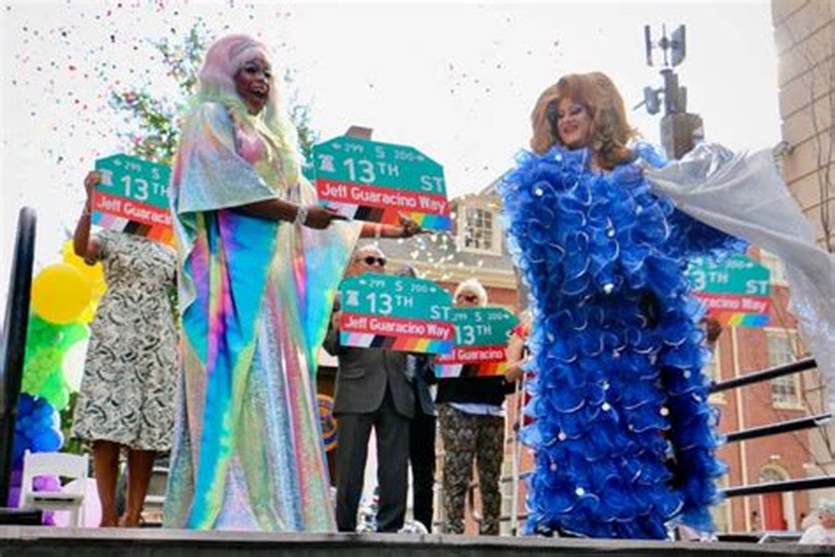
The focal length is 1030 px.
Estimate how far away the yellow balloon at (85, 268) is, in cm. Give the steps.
Endpoints: (63, 243), (104, 290)
Real span: about 38.3 cm
Span in pixels = sqrt((104 - 63)^2 + (290 - 243)^2) = 62 px
Distance = focal length * real span / span in pixels = 1030 * 38.3 / 62 = 636.3 cm
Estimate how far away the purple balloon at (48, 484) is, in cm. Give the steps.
Endpoints: (32, 484), (60, 484)
Real span: about 14.6 cm
Span in pixels = 60 - 32 = 28 px
Distance = focal length * real span / span in pixels = 1030 * 14.6 / 28 = 537.1 cm
